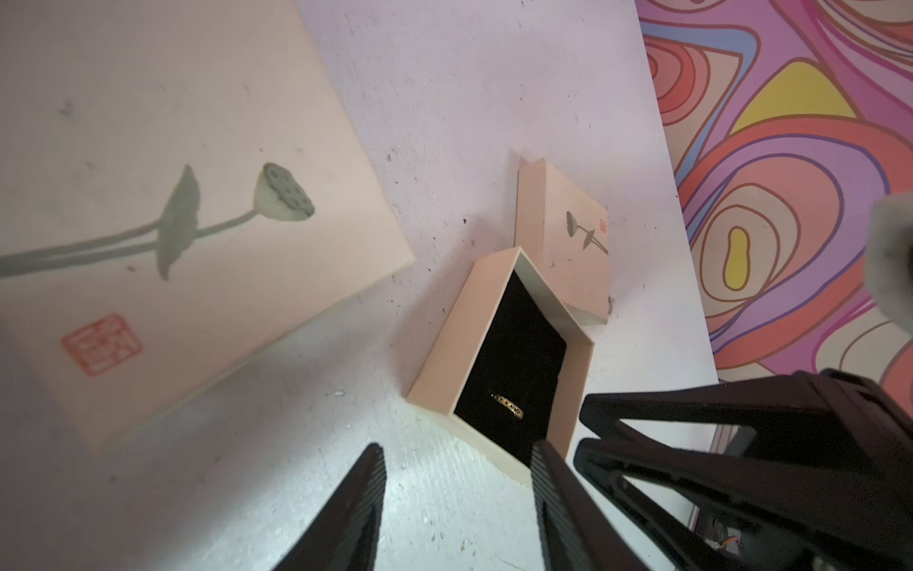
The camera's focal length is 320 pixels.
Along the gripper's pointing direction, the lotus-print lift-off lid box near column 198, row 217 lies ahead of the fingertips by 1.2 cm.
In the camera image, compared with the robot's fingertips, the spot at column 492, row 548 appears lower.
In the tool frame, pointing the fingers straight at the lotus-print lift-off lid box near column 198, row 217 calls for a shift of 6.2 cm to the left and 6.6 cm up.
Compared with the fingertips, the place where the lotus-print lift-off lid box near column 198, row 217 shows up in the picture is higher.
